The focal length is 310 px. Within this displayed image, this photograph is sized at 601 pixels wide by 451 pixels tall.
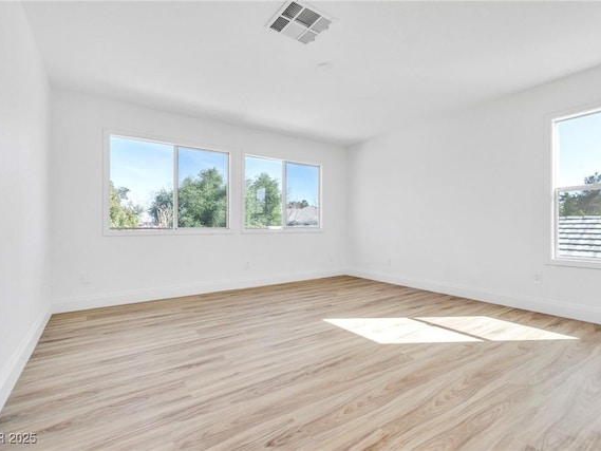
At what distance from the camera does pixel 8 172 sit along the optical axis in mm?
2058

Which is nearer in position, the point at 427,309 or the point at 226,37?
the point at 226,37

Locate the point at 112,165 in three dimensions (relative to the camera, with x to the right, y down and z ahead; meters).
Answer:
(-2.46, -0.79, 4.20)

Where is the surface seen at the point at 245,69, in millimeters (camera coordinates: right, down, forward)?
(-559, -1612, 3231)

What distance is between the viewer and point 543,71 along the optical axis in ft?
10.4

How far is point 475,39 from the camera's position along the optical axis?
2.64 m

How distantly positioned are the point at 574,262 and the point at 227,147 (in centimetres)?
477

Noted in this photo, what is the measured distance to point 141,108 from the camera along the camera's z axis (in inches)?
169

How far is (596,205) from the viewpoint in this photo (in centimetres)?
316

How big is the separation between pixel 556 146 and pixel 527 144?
0.28 m

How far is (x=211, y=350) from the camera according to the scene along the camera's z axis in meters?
2.60

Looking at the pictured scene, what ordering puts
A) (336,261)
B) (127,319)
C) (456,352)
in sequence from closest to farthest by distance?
(456,352), (127,319), (336,261)

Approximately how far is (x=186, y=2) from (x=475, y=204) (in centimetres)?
399

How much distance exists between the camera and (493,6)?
7.37ft

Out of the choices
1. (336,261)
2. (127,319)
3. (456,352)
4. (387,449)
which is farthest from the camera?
(336,261)

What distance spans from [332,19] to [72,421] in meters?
3.11

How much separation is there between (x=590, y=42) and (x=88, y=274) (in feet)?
19.1

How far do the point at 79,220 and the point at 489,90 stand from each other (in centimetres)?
524

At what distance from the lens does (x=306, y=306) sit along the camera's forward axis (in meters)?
3.93

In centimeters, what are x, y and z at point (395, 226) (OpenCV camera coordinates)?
(168, 2, 536)

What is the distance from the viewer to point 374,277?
5.70 m

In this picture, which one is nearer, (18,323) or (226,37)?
(18,323)
